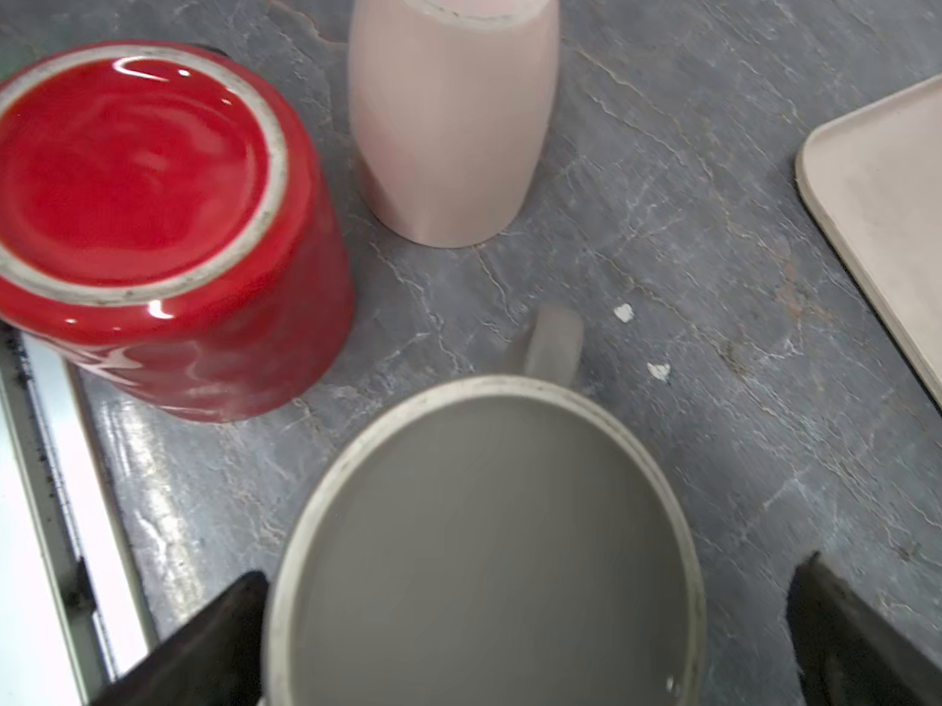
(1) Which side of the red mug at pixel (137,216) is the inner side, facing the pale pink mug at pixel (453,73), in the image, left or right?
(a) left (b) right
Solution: b
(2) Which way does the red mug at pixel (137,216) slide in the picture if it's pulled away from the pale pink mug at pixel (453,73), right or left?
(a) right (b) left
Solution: b
